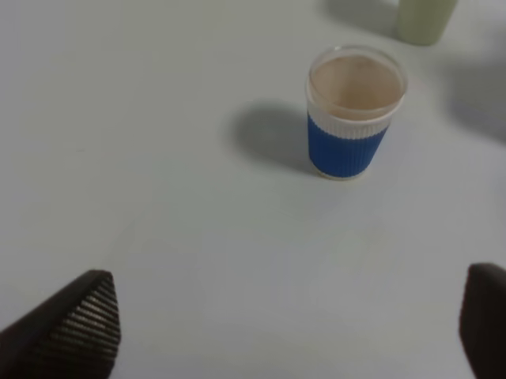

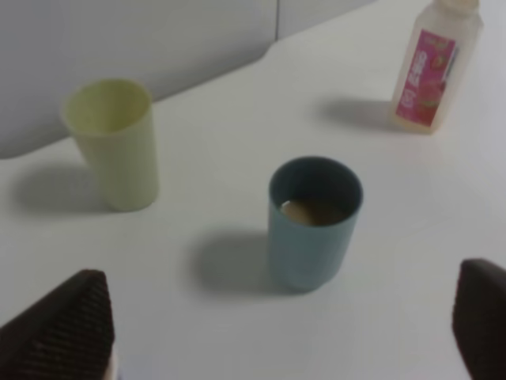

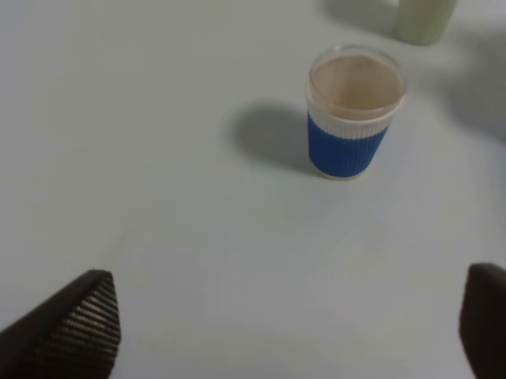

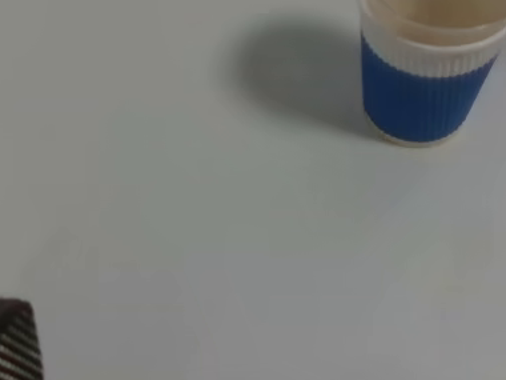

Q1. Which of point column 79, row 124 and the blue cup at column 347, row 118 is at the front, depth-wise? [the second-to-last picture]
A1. The blue cup at column 347, row 118

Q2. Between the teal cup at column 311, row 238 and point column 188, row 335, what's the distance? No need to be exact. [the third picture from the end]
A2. 12 centimeters

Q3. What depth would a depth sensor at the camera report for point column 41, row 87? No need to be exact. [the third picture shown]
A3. 31 centimeters

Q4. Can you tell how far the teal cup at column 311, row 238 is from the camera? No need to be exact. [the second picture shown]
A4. 35 centimeters

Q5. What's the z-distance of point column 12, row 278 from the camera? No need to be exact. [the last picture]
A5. 24 centimeters

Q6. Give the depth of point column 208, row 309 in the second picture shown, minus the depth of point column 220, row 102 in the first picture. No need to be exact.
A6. 8 centimeters

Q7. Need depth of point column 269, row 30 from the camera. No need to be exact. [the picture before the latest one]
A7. 33 centimeters

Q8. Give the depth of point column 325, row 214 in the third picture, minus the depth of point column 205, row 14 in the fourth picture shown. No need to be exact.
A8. -4 centimeters

